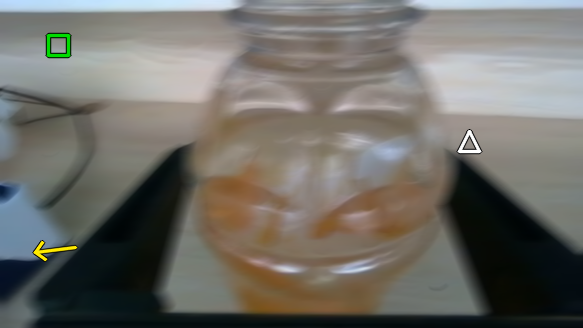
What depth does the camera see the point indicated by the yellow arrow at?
around 0.235 m
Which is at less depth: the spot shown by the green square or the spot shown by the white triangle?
the spot shown by the white triangle
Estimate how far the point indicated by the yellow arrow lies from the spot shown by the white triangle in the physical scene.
around 0.463 m
